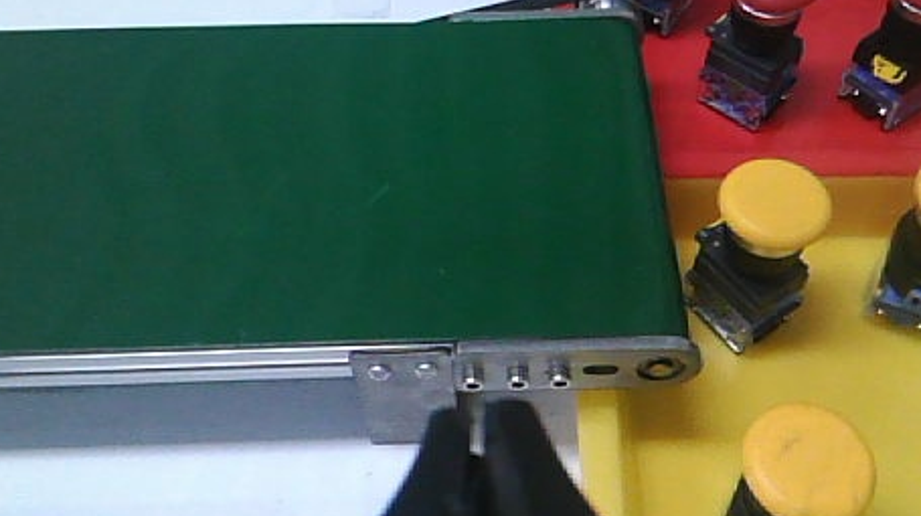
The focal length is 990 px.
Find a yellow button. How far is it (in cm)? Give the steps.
Location: (806, 462)
Opposite edges: (766, 508), (849, 425)
Span in the image = sqrt((849 - 766)^2 + (508 - 425)^2) = 117 px
Physical span: about 3.6 cm
Distance from the camera = focal length * physical span / span in the image = 990 * 3.6 / 117 = 30.5 cm
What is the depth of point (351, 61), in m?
0.393
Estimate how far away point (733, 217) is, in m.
0.340
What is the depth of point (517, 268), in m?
0.336
